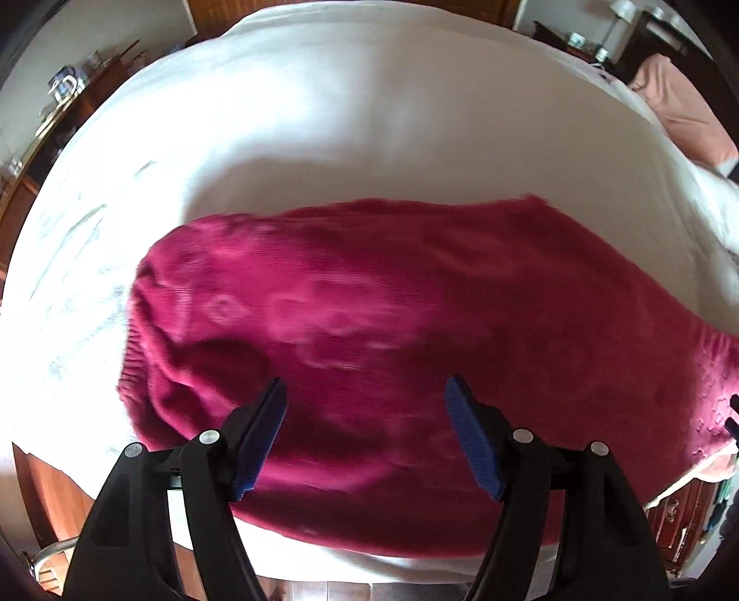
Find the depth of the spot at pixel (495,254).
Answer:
around 17.8 cm
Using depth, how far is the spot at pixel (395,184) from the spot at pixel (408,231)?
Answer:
around 8.1 cm
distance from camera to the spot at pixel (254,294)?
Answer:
around 16.3 cm
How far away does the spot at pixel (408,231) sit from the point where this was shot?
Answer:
around 17.8 cm
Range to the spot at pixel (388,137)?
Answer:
around 24.8 cm
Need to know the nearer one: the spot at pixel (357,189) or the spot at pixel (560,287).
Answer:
the spot at pixel (560,287)
